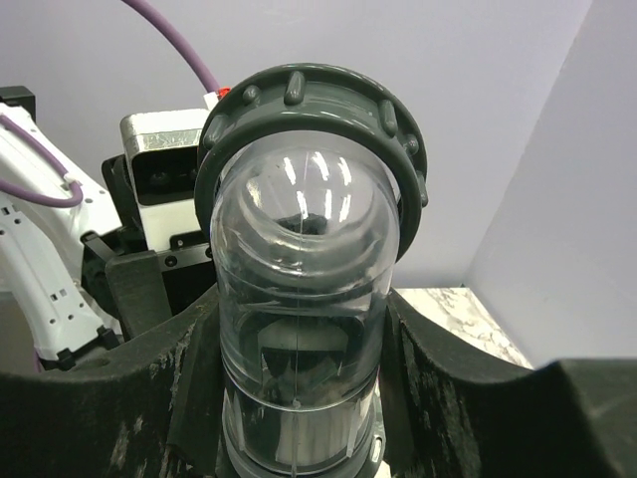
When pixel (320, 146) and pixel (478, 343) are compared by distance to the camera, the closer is pixel (320, 146).
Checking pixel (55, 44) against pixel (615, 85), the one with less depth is pixel (55, 44).
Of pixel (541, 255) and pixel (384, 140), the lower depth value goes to pixel (384, 140).
